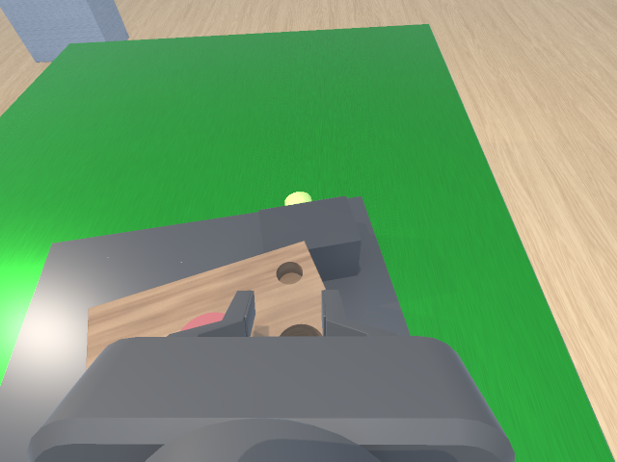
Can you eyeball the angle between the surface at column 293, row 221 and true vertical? 90°
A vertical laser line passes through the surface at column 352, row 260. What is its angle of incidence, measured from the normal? 90°
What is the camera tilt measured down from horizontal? 51°
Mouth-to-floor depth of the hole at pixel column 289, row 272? 1.4 centimeters
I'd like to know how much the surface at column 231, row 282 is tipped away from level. 0°
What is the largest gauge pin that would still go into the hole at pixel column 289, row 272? 1.7 centimeters
